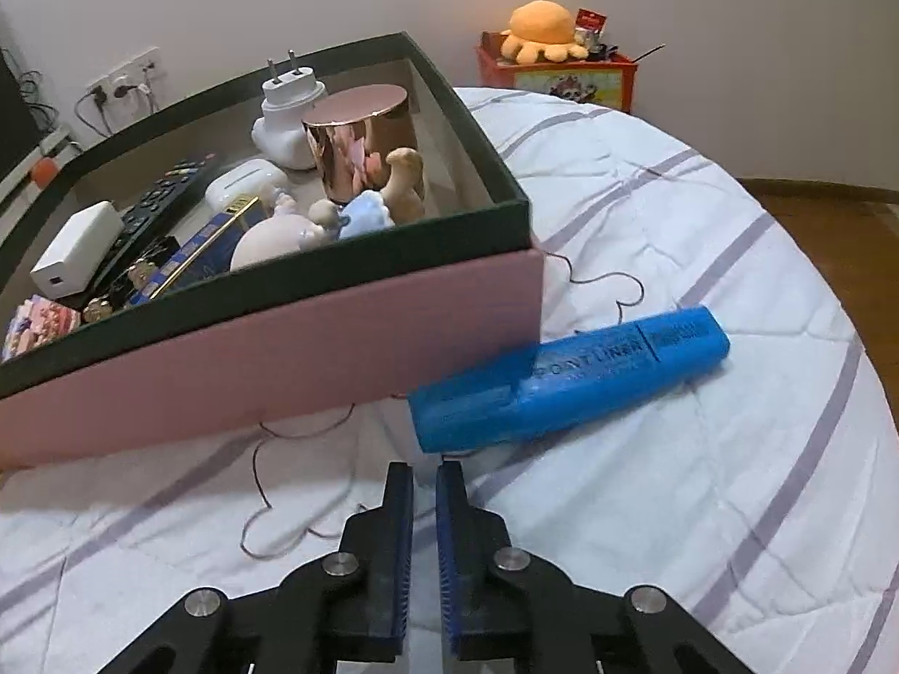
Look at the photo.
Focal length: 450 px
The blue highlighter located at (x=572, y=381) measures 2.5 centimetres across.
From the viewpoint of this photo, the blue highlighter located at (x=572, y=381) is 11.9 centimetres away.
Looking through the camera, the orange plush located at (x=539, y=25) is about 70.8 centimetres away.
